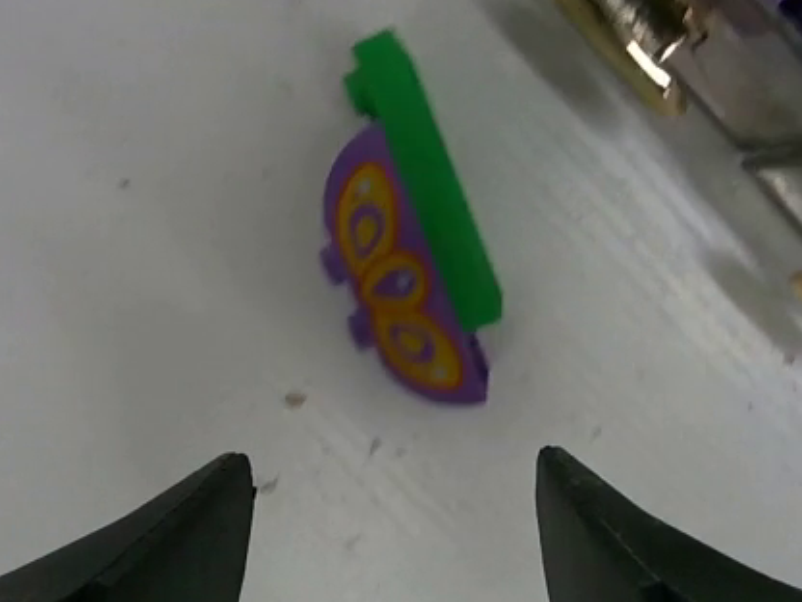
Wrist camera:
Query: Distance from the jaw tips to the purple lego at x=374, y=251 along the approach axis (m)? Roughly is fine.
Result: 0.04
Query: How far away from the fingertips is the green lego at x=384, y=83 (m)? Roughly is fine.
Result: 0.08
